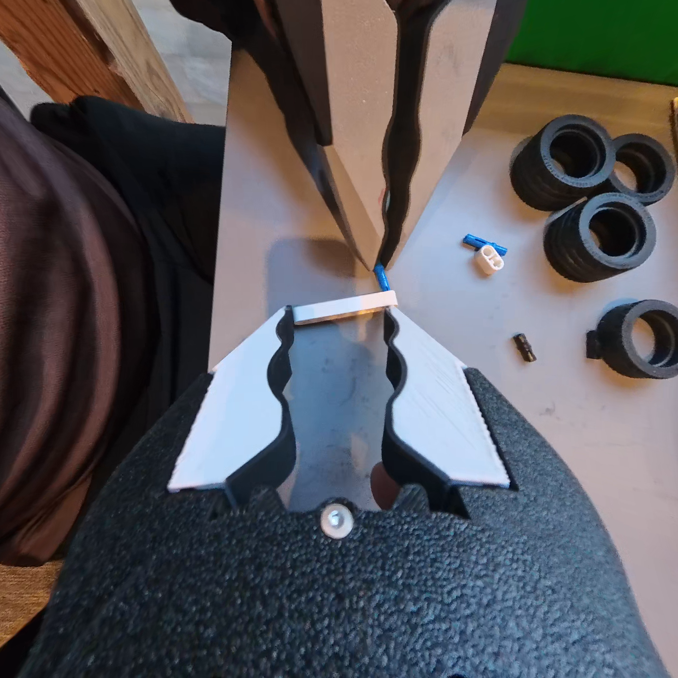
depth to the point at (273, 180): 0.162 meters.
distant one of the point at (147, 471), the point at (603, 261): The point at (603, 261).
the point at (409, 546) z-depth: 0.048 meters.
